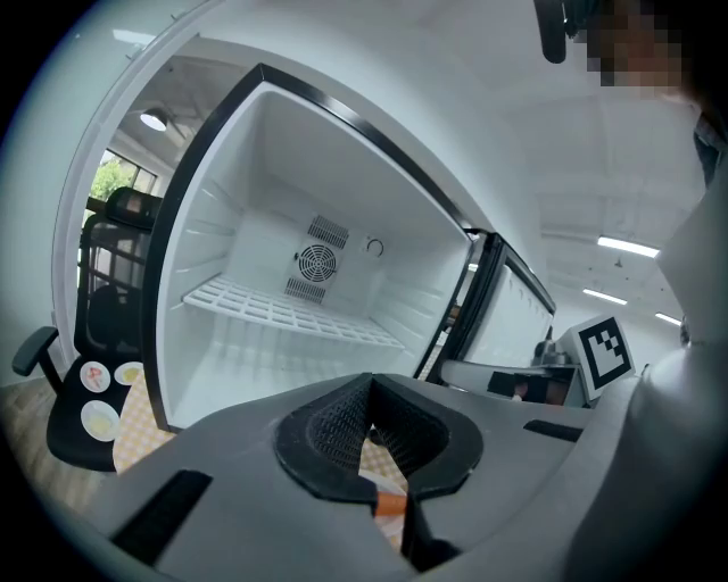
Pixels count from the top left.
- Looking at this photo, is pixel (x=314, y=267) farther from the camera than pixel (x=280, y=319)? Write 1 for yes and 0 for no.
- 1
- Could you estimate how far pixel (x=314, y=279) is from the camera in centimetres?
- 36.8 cm
- camera to pixel (x=280, y=219) distance pls
(in centimetres)
- 30.9 cm
